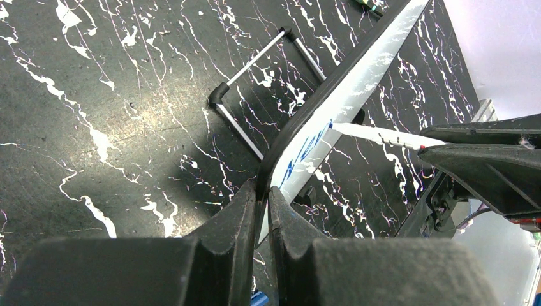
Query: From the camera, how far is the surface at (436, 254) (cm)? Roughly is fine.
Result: 3 cm.
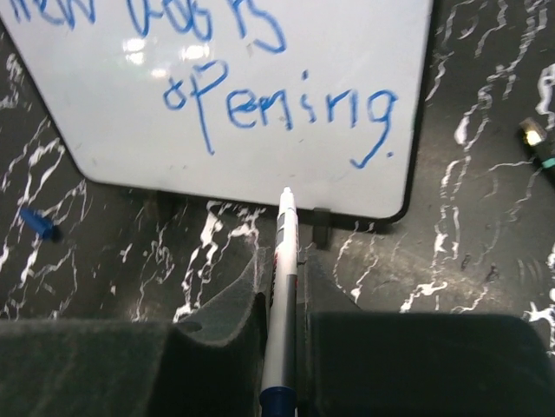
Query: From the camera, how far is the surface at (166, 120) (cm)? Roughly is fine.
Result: 29 cm.
